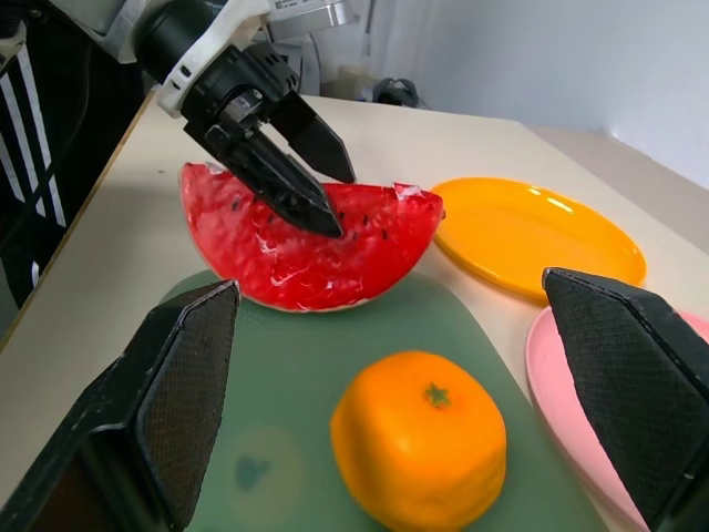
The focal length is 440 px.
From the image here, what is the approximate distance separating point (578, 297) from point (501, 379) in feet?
0.630

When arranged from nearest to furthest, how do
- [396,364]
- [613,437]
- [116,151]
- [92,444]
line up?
[92,444]
[613,437]
[396,364]
[116,151]

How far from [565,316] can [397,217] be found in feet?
0.603

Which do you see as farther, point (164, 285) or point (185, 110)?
point (164, 285)

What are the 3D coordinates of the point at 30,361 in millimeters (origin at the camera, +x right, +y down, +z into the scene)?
(-170, 52, 231)

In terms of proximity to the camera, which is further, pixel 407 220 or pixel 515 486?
pixel 407 220

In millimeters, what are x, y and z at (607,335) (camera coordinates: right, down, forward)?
(46, 13, 77)

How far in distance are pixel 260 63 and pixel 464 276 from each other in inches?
8.64

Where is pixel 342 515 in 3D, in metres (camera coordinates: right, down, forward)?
(-0.003, 0.108, 0.186)

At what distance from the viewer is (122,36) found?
0.203 meters

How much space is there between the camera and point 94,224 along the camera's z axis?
33.7cm

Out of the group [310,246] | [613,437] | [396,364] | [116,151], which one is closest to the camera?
[613,437]

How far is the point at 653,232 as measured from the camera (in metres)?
0.485

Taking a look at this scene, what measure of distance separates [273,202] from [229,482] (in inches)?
5.37

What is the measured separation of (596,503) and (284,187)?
217 millimetres

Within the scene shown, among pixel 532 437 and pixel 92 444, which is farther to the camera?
pixel 532 437

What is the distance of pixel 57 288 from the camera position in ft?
0.906

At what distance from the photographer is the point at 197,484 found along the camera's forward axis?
74mm

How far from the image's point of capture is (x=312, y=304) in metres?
0.274

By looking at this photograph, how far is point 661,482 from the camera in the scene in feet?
0.213

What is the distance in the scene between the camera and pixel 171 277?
301mm

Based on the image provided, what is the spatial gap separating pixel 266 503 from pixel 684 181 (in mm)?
760

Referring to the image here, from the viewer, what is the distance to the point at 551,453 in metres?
0.225
